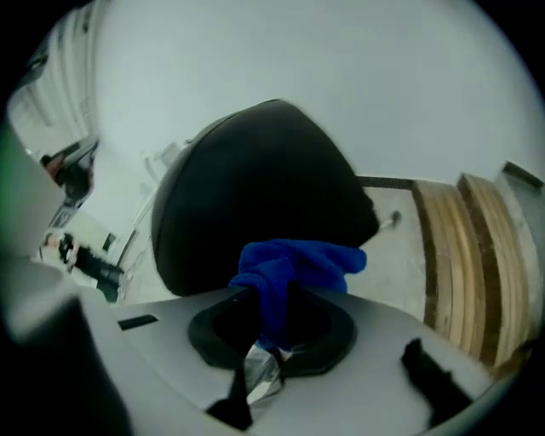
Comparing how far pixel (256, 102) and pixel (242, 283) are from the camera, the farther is pixel (256, 102).
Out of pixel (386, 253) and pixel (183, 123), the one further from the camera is pixel (183, 123).
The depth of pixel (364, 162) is 25.0 inches.
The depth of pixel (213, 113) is 26.2 inches.
